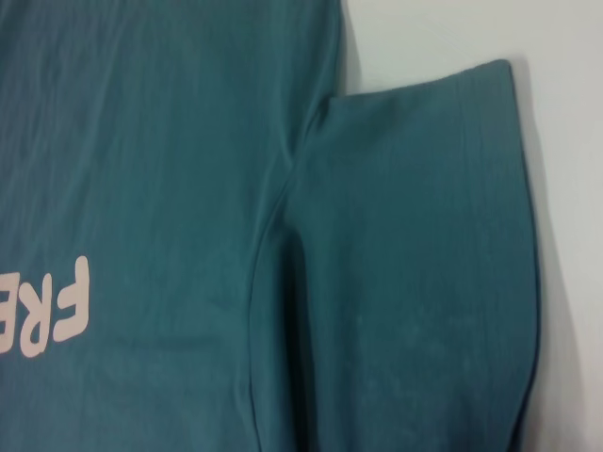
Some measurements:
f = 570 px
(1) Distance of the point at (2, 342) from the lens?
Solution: 0.368 m, roughly.
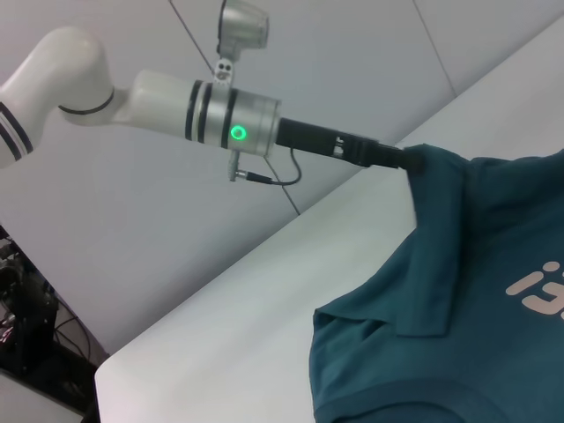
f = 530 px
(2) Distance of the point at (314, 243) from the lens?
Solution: 0.779 m, roughly.
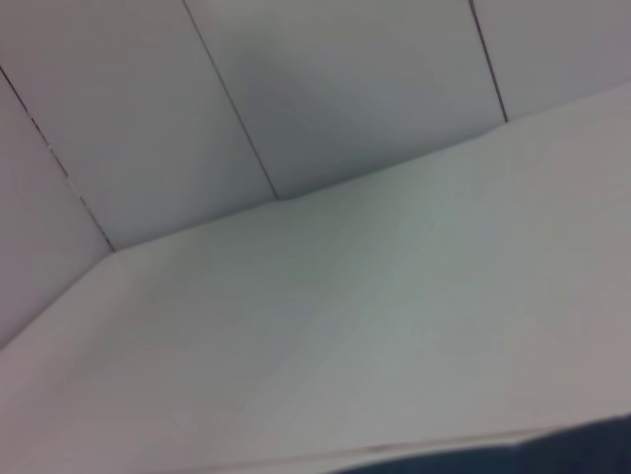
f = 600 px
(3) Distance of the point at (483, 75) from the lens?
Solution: 0.831 m, roughly.
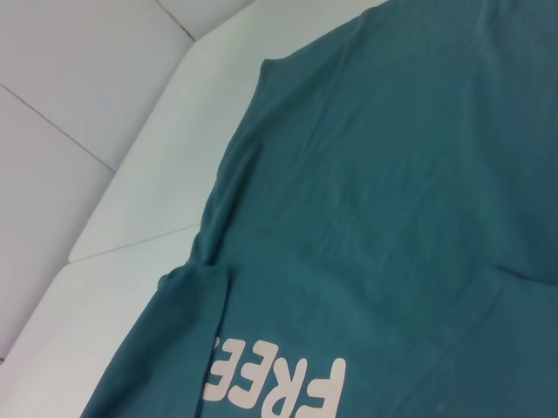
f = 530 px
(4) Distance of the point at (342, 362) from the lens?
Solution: 0.361 m, roughly.
